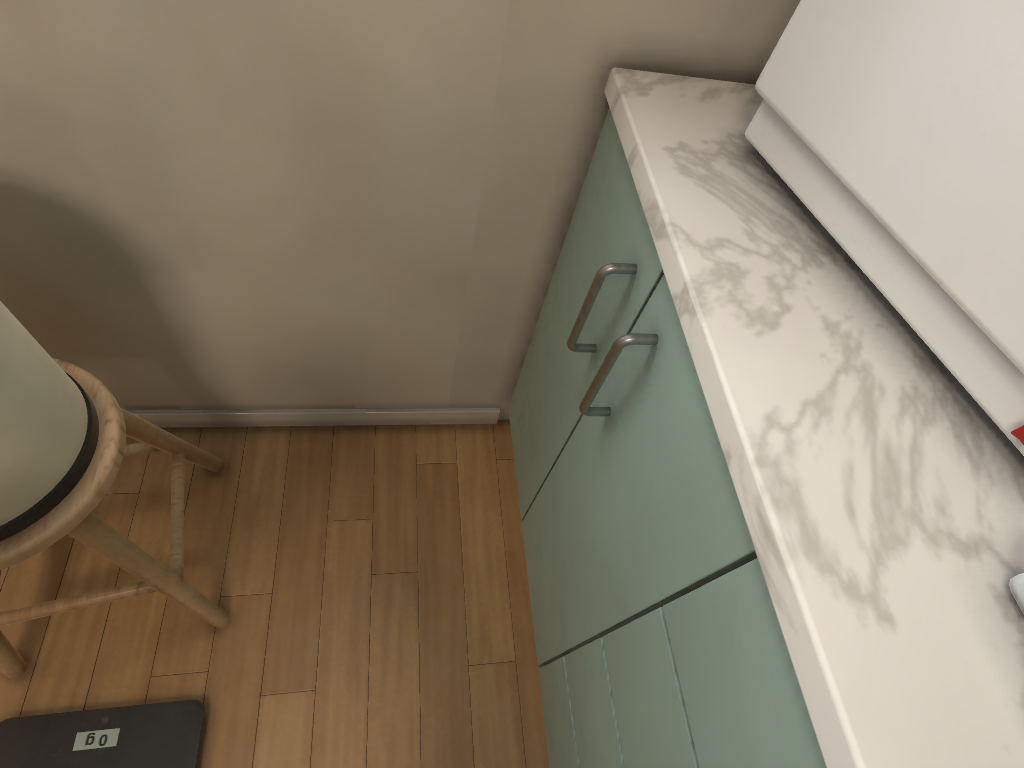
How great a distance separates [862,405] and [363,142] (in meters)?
0.602

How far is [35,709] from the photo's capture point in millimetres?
899

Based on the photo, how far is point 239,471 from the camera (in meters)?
1.159

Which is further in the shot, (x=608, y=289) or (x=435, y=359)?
(x=435, y=359)

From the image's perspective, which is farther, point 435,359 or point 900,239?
point 435,359

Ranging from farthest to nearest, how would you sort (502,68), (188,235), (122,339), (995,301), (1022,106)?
(122,339)
(188,235)
(502,68)
(995,301)
(1022,106)

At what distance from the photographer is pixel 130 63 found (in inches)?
22.77

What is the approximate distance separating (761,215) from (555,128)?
298mm

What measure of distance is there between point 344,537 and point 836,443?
964 mm

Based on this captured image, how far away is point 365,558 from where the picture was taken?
3.640 feet

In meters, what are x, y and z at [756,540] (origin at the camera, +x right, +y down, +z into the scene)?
(0.158, 0.101, 0.362)

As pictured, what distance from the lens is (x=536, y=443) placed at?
98.7 cm

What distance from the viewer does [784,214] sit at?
52.0 centimetres

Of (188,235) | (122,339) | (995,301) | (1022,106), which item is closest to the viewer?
(1022,106)

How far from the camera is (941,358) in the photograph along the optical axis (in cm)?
42.8

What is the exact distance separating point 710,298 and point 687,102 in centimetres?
28.2

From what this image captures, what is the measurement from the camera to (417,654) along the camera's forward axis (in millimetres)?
1035

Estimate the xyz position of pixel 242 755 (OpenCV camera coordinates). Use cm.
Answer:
(-44.0, 60.7, 91.3)

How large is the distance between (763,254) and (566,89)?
32.4 centimetres

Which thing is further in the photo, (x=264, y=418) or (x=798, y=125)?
(x=264, y=418)

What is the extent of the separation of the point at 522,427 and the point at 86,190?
757 mm

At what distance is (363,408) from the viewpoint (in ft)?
4.000

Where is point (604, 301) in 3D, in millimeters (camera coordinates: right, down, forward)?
(110, -98, 663)
